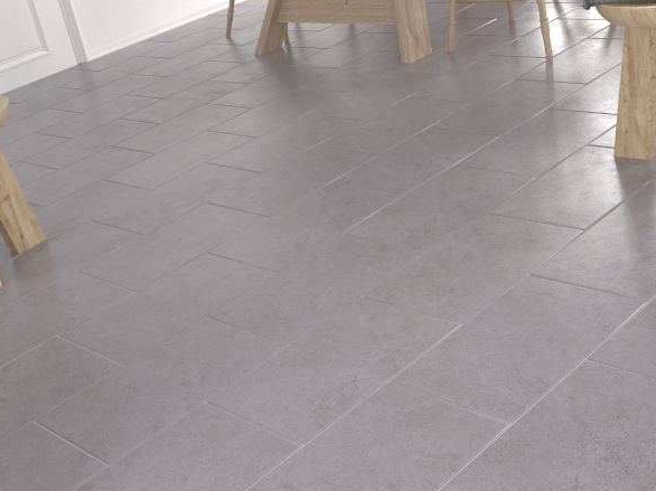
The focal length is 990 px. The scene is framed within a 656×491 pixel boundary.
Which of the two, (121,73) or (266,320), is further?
(121,73)

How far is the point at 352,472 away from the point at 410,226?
1.05 metres

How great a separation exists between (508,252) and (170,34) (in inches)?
148

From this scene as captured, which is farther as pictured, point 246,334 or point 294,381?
point 246,334

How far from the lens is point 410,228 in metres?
2.70

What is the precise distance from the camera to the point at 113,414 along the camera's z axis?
2.12 meters

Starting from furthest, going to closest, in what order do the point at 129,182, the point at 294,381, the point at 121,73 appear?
the point at 121,73, the point at 129,182, the point at 294,381

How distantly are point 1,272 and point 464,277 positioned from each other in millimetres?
1438

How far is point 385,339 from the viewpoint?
7.19 ft

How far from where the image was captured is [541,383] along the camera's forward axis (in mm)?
1932

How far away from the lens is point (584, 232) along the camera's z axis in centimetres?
249

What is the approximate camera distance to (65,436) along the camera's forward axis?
2.07m

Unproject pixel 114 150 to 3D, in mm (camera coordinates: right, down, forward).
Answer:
(-836, -372, 3892)

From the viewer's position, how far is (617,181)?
2.72 metres

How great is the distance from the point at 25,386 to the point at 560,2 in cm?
326

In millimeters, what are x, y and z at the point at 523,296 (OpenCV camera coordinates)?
(440, 117, 2249)

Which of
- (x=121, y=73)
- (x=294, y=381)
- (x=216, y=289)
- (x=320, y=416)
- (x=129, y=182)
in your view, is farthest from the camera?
(x=121, y=73)

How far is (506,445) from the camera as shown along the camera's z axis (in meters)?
1.78

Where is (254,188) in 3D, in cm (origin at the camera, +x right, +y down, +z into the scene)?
(-24, -18, 321)

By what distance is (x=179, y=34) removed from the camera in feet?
18.7

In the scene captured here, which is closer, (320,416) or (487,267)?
(320,416)

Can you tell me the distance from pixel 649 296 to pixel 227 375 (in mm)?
929

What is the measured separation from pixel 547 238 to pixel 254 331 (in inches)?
30.2
